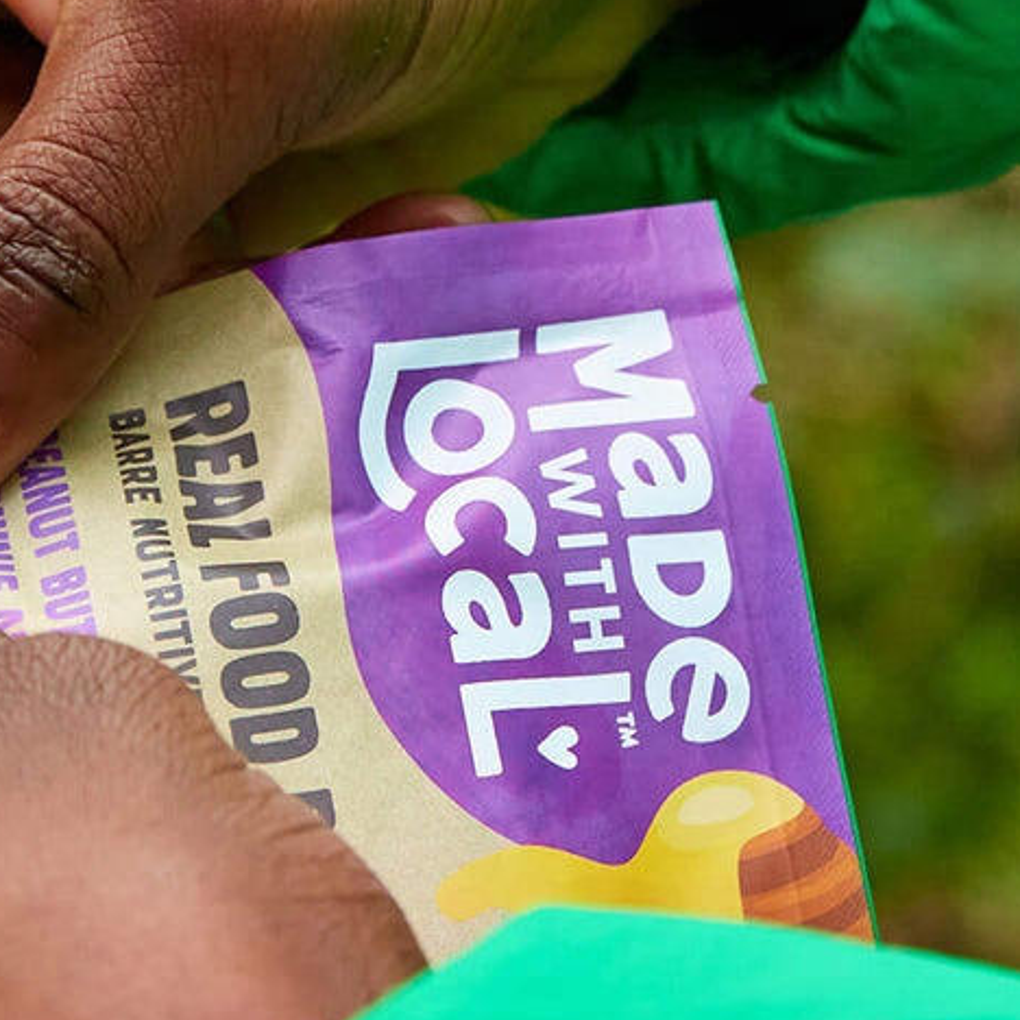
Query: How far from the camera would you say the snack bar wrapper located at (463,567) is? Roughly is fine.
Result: 33 centimetres.
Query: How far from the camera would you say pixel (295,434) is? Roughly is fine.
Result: 34 centimetres.
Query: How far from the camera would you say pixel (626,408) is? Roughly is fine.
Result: 34 centimetres.
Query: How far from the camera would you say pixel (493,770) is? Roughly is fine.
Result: 33 centimetres.
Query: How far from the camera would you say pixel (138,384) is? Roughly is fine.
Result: 34 centimetres.
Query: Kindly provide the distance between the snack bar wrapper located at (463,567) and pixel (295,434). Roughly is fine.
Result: 2 centimetres.
